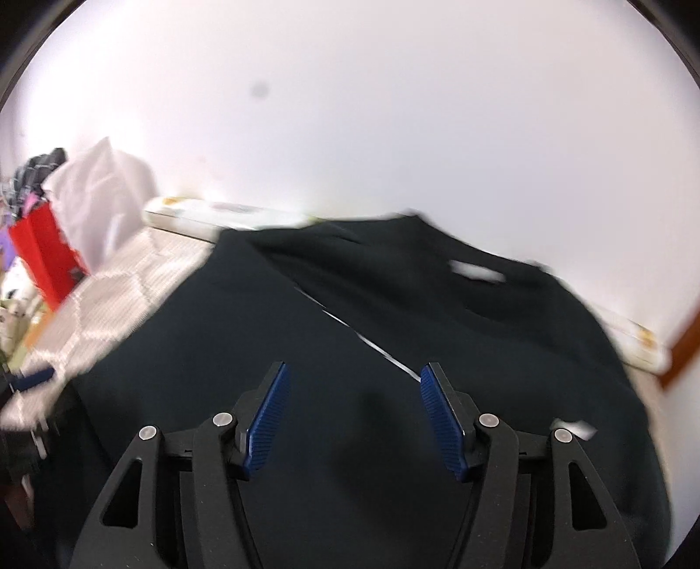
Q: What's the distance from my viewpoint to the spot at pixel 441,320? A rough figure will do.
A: 24cm
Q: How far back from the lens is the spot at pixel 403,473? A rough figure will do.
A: 14cm
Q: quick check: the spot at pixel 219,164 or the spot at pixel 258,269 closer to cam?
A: the spot at pixel 258,269
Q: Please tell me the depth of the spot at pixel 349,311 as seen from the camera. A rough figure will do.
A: 23cm
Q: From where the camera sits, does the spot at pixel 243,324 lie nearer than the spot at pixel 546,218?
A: yes
